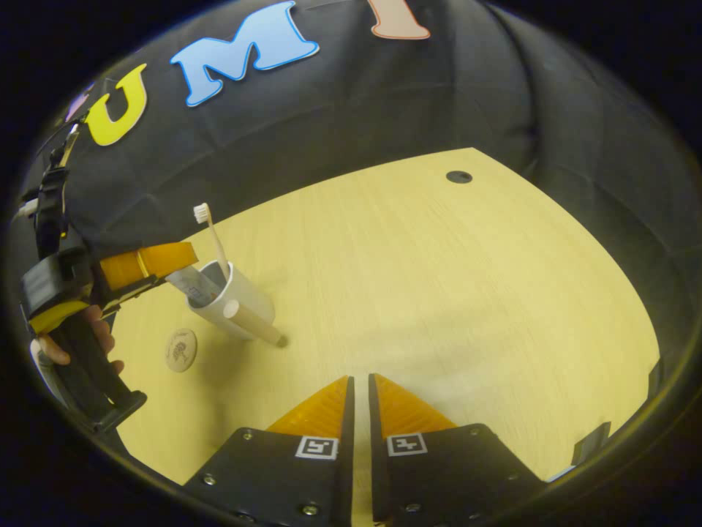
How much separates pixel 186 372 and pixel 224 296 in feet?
0.554

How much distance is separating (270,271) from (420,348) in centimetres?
24.4

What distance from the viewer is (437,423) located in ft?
0.248

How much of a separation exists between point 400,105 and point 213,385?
68.2 centimetres

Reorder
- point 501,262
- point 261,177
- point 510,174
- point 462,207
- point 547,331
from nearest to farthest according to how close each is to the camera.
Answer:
point 547,331
point 501,262
point 462,207
point 510,174
point 261,177

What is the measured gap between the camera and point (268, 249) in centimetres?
38.9

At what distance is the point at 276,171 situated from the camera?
52.6 cm

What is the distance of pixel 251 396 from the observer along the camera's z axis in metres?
0.211

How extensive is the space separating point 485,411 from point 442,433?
5.75 inches

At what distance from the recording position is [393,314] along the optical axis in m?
0.252

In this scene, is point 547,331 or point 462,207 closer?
point 547,331

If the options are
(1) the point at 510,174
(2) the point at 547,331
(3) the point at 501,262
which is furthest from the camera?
(1) the point at 510,174

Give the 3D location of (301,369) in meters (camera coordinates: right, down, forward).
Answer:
(-0.052, 0.125, 0.226)

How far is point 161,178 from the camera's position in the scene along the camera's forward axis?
1.518ft

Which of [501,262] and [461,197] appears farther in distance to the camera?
[461,197]

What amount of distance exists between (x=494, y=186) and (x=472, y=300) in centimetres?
29.6

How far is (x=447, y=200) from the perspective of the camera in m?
0.378

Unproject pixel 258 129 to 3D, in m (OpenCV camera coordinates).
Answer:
(-0.204, -0.346, 0.436)

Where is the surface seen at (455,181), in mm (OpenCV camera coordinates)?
(202, -185, 415)

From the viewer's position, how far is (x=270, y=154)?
0.489 m

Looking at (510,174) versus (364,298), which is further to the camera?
(510,174)

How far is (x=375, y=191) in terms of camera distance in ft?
1.461

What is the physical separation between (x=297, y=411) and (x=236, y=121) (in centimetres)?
59.3
